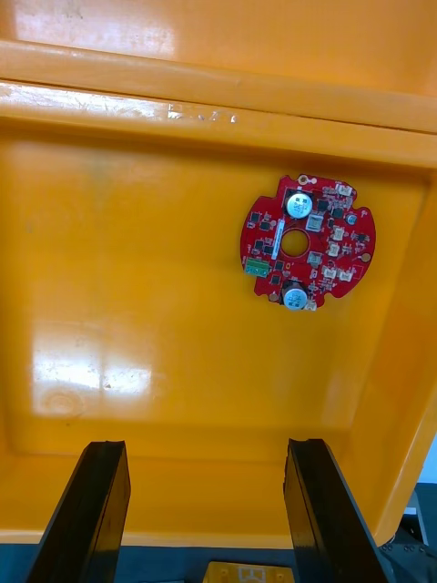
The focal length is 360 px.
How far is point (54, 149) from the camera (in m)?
0.223
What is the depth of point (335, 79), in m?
0.218
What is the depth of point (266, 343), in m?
0.283
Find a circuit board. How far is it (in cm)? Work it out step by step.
Location: (340, 246)
Endpoints: (296, 309), (319, 178)
Size in pixels = √((319 - 296)² + (309 - 178)²) = 133 px
True size ≈ 8.8 cm
Depth = focal length · true size / size in pixels = 360 · 8.8 / 133 = 23.8 cm
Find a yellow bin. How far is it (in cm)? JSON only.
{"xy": [125, 197], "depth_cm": 23.6}
